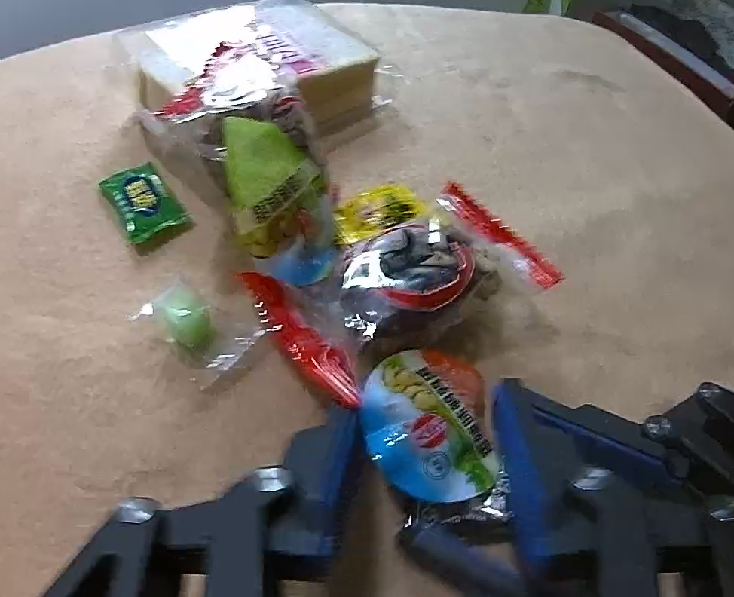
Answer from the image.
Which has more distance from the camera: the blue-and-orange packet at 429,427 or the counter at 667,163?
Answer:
The counter
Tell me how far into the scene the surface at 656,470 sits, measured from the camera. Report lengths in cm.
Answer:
Approximately 10.2 cm
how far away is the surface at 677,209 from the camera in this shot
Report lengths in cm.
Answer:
Approximately 21.8 cm
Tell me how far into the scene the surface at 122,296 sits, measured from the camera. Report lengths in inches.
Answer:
Approximately 5.7 in
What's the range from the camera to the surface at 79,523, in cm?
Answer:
Approximately 9.9 cm
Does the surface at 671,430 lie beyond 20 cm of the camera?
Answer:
Nope
